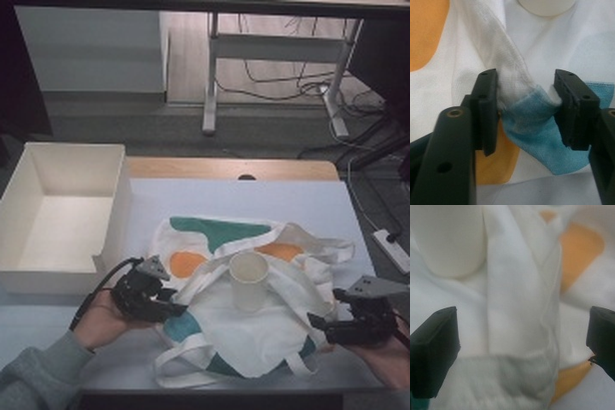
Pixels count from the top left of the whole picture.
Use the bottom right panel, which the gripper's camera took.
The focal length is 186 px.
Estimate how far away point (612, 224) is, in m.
0.188
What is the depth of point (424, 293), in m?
0.188
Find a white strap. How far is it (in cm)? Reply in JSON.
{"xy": [517, 303], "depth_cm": 14.0}
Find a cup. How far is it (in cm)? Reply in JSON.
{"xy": [447, 239], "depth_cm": 15.8}
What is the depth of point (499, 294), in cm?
14.6
